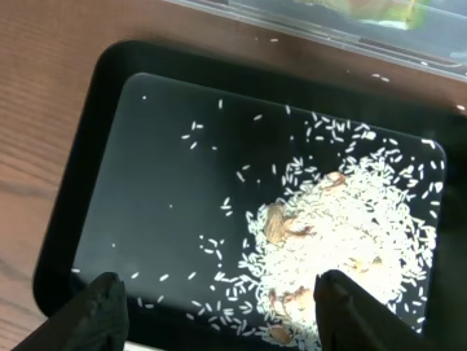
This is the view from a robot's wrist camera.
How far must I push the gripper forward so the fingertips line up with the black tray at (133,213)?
~18 centimetres
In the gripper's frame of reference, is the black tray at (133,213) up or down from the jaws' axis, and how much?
10 centimetres down
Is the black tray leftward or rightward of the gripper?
left
